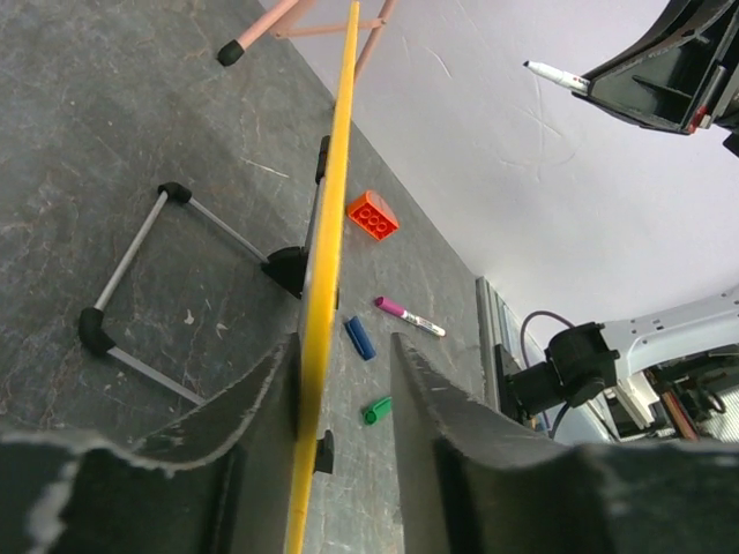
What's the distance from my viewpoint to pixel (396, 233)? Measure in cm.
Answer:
70.8 cm
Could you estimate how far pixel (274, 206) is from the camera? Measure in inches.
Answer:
18.5 in
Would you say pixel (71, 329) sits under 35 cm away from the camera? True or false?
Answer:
true
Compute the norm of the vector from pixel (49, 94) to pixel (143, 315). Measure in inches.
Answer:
6.3 in
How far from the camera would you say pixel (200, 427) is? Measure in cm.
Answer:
7.8 cm
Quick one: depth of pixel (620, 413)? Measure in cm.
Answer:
156.8 cm
